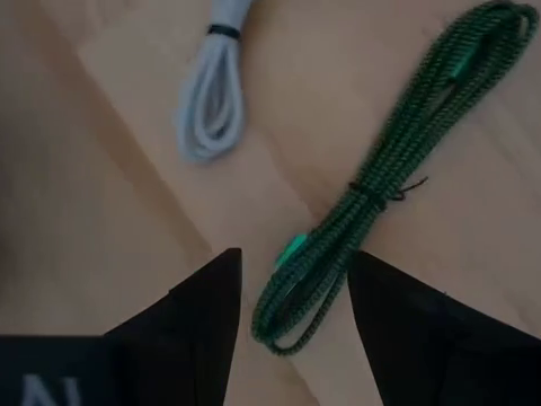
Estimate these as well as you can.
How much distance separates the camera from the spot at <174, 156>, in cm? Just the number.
17.1
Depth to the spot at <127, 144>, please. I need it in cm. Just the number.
17.3
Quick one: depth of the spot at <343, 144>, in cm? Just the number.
16.7
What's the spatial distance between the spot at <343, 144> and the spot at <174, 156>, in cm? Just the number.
7.9
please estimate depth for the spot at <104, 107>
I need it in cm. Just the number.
17.3
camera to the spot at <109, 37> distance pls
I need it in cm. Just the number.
17.3
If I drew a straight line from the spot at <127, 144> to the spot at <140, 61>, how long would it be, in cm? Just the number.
4.0
